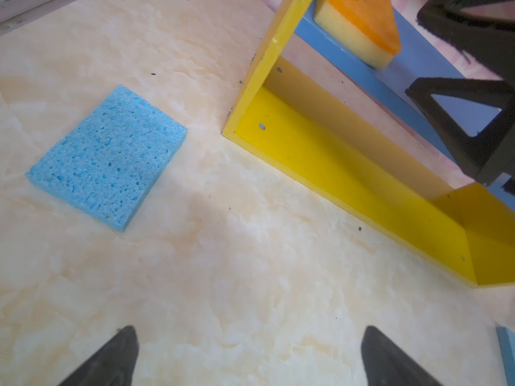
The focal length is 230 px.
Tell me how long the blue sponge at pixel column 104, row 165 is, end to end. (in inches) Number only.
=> 4.7
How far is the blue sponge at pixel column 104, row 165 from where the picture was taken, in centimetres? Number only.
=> 19.8
